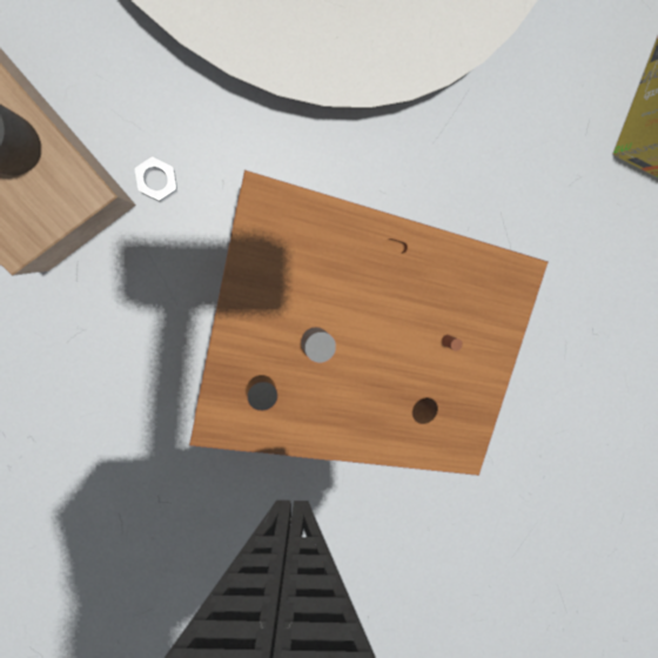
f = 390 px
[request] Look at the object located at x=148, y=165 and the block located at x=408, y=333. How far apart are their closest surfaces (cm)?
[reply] 2.3 centimeters
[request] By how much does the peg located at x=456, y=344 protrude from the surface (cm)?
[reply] 0.8 centimeters
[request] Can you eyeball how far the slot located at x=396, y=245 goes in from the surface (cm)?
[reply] 0.4 centimeters
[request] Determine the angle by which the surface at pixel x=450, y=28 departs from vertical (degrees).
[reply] 79 deg
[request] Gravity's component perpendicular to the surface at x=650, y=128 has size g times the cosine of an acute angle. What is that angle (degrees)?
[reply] 90 deg
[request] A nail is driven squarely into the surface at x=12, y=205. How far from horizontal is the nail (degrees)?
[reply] 90 deg
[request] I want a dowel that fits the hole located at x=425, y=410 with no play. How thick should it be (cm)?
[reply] 1.2 centimeters
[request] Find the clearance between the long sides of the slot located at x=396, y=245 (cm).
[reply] 0.4 centimeters
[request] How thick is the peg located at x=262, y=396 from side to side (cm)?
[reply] 1.1 centimeters
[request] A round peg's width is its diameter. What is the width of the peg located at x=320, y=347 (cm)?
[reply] 1.1 centimeters
